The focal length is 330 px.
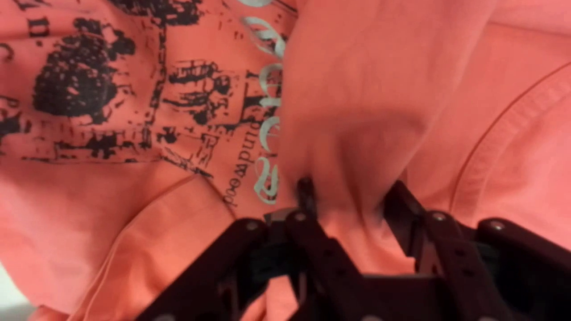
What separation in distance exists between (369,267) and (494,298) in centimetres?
10.5

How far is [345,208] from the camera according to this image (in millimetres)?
165

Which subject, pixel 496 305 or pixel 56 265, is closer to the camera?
pixel 496 305

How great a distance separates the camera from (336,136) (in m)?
0.15

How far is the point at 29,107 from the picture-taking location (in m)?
0.13

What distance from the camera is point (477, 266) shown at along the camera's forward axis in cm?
9.1

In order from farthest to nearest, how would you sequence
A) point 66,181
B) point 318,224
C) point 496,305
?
point 66,181
point 318,224
point 496,305

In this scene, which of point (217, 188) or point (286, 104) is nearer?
point (286, 104)

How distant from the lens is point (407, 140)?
0.15 metres

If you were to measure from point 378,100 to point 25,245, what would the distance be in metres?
0.20

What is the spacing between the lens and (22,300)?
0.673 feet

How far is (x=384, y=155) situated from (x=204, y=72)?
0.312 feet

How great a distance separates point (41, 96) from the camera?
135mm

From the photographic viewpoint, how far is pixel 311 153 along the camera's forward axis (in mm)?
157

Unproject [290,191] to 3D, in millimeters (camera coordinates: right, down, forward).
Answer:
(2, 15, 168)

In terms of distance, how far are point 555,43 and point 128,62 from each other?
0.636ft

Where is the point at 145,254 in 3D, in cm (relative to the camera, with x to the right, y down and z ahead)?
(-8.1, 5.3, 18.7)

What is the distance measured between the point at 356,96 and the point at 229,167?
0.246 feet

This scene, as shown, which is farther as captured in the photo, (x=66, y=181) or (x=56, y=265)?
(x=56, y=265)

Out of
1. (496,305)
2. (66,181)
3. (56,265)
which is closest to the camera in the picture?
(496,305)

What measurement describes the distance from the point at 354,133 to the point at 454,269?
0.250 feet

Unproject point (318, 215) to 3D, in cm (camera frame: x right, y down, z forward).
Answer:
(1.6, 2.7, 16.7)

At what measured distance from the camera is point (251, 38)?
156mm
